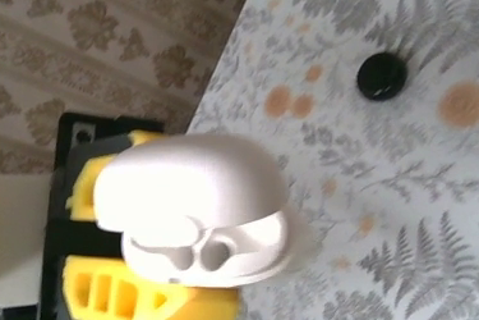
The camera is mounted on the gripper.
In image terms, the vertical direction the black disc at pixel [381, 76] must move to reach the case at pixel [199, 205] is down.
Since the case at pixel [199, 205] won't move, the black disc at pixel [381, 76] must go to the left in the image to meet it.
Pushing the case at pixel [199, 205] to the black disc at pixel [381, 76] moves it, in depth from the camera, farther
